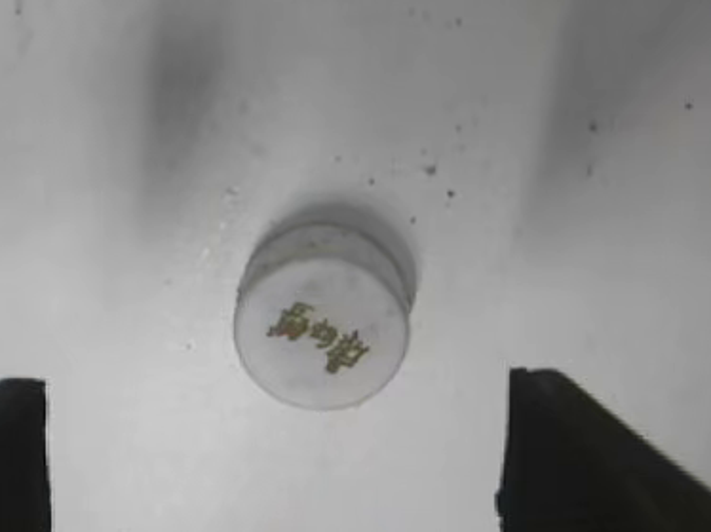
The cap @ (324, 325) has a depth from the camera of 14.8 centimeters.
Measured from the camera, pixel (592, 458) is 9.6 centimeters away.
Of pixel (288, 464) and pixel (156, 111), the camera is closer to pixel (156, 111).
